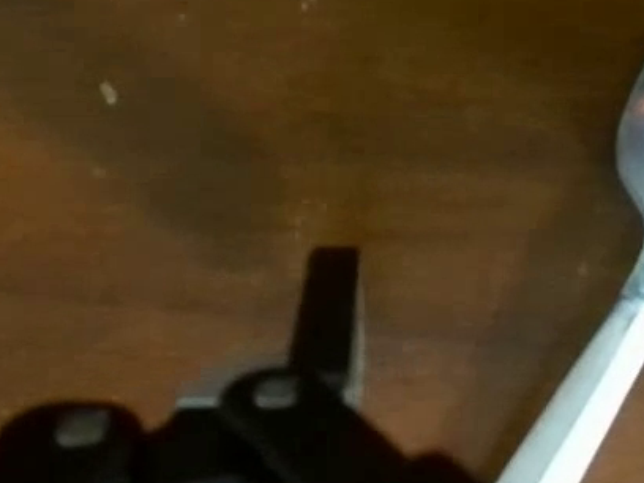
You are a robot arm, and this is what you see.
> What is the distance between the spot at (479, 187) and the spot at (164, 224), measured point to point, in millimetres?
Close to 48 millimetres.
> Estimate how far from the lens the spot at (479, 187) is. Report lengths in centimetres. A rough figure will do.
Somewhere near 17 centimetres.
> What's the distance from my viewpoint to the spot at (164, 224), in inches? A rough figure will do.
Roughly 7 inches.
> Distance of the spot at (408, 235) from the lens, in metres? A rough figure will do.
About 0.17 metres.
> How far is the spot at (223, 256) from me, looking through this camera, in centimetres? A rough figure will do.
18 centimetres or so.
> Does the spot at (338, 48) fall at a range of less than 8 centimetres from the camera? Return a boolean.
False
